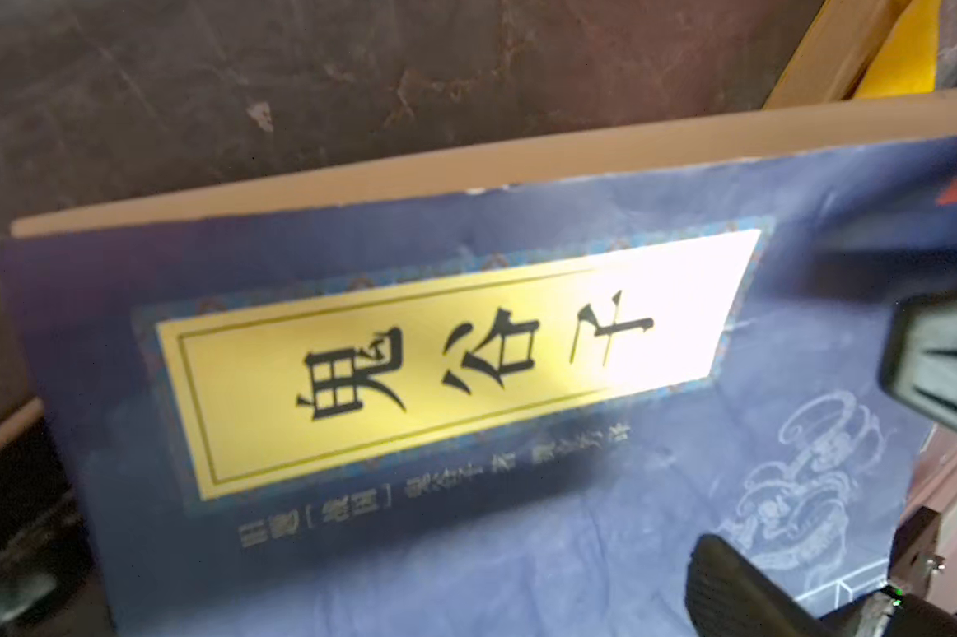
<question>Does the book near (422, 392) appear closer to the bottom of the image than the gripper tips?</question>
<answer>No.</answer>
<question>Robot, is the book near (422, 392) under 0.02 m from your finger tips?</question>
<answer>No.</answer>
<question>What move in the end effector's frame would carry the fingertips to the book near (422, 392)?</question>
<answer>Right: 0.002 m / up: 0.029 m / forward: 0.010 m.</answer>
